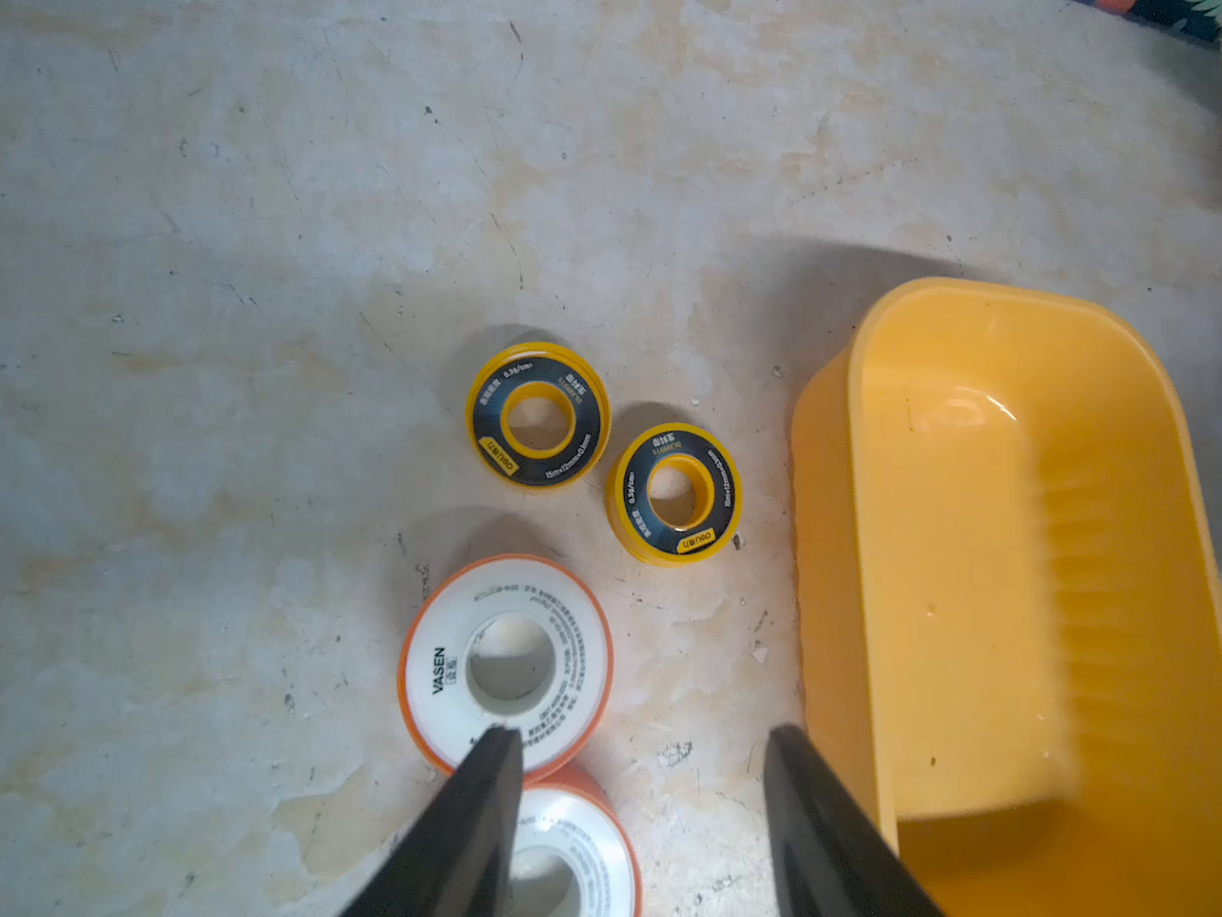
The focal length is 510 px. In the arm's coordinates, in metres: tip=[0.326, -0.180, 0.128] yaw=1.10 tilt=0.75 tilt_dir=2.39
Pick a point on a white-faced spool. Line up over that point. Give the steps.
White-faced spool: pixel (509, 668)
Spot straight below the gripper: (588, 675)
Offset right in the picture ≈ -0.028 m
Offset up in the picture ≈ 0.000 m
Picture right, in the arm's axes = (cos(yaw), sin(yaw)) = (cos(1.10), sin(1.10)) = (0.454, 0.891)
Picture up, in the arm's axes = (-sin(yaw), cos(yaw)) = (-0.891, 0.454)
Move = offset right × picture right + offset up × picture up = -0.028 × (0.454, 0.891) + 0.000 × (-0.891, 0.454) = (-0.013, -0.025) m
New position = tip + move = (0.326, -0.180) + (-0.013, -0.025) = (0.313, -0.205) m
Distance to move = √((-0.013)² + (-0.025)²) = 0.028 m
Lined up before the move (within 0.02 m)? 0.028 ≥ 0.02, so no
